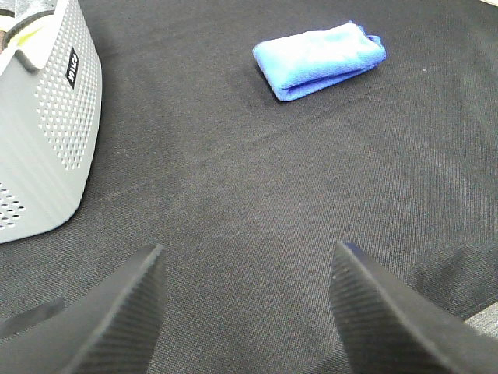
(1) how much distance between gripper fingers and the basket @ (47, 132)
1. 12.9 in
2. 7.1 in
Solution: 1
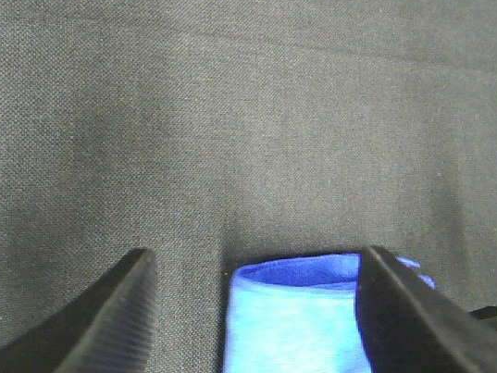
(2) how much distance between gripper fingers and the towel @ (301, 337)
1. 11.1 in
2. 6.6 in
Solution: 2
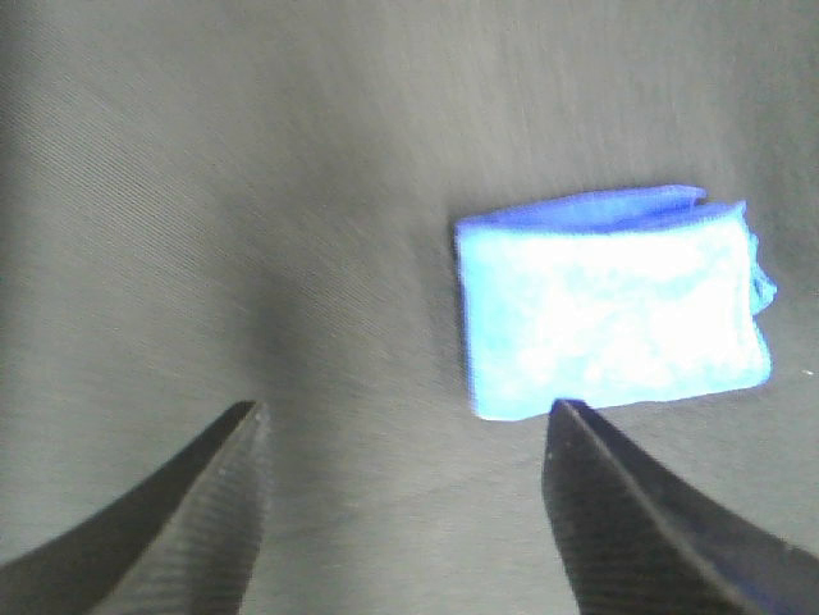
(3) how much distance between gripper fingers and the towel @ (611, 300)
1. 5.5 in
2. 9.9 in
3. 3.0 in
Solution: 2
